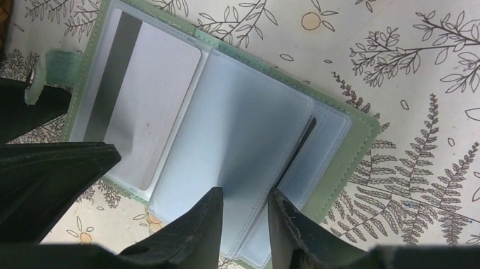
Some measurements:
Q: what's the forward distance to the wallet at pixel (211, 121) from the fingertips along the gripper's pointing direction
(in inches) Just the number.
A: 1.2
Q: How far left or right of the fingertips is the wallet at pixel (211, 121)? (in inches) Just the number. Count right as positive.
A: -0.7
